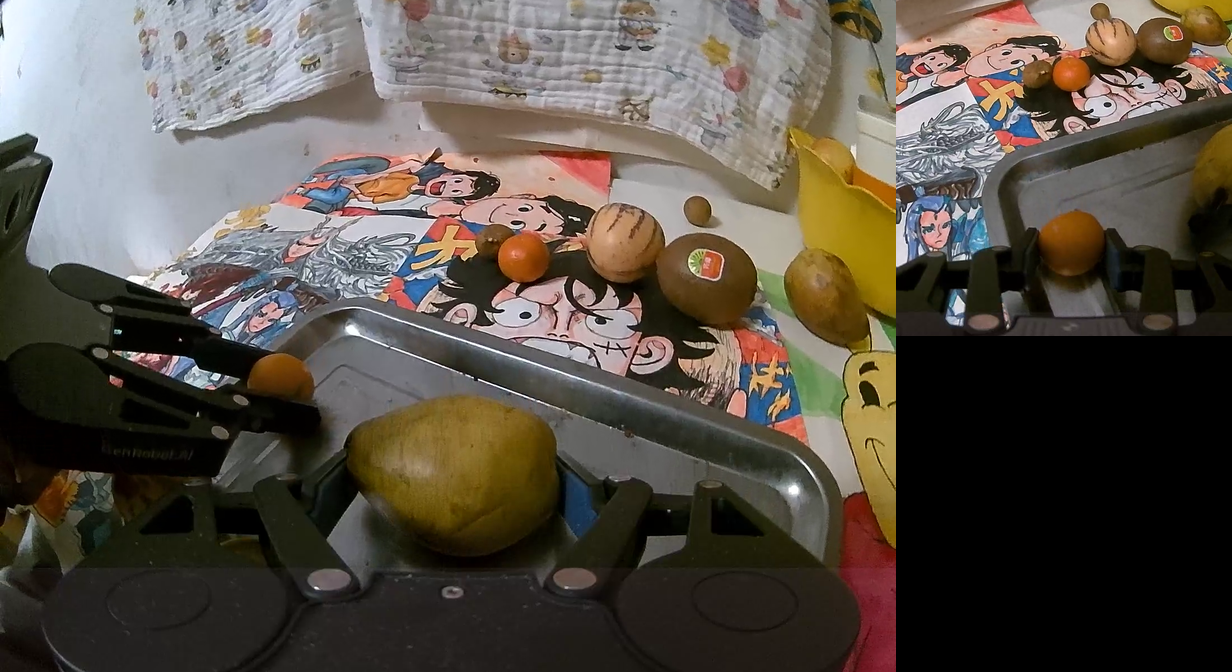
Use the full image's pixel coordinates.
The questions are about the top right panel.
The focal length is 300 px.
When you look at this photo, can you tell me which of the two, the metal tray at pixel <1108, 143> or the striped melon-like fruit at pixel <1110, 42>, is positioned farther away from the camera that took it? That's the striped melon-like fruit.
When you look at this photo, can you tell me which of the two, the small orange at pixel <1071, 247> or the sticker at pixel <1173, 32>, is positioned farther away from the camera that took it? That's the sticker.
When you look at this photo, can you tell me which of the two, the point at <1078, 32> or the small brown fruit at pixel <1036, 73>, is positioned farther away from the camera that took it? That's the point at <1078, 32>.
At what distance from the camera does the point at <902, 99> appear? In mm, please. Estimated at 285 millimeters.
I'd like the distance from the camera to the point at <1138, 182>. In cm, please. Around 20.1 centimeters.
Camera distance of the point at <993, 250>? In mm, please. It's about 109 millimeters away.
